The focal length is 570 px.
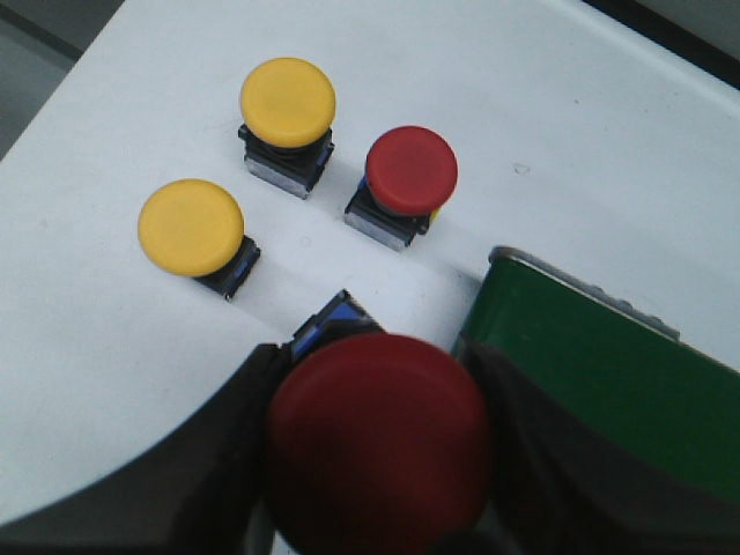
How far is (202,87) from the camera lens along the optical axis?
0.305 m

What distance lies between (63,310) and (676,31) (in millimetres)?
376

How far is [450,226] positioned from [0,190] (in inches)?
8.91

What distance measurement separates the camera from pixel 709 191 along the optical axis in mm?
332

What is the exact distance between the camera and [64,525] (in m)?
0.060

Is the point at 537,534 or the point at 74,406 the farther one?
the point at 74,406

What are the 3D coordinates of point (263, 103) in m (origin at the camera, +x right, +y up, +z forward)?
(-0.043, 0.059, 0.227)

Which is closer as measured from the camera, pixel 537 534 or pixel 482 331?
pixel 537 534

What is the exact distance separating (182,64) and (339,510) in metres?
0.274

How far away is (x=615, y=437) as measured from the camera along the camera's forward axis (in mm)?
224

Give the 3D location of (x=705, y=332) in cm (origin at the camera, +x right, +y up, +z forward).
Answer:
(18.3, -4.4, 31.3)

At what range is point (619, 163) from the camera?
0.328m

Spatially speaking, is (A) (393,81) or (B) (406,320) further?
(A) (393,81)

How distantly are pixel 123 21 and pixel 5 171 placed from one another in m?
0.099

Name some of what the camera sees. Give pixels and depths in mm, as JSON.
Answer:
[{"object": "green belt", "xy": [601, 370], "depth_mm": 228}, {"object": "red button", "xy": [377, 438], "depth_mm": 94}]

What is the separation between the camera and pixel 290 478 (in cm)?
9.4

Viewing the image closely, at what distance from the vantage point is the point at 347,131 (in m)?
0.311

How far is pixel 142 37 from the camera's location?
30.6cm
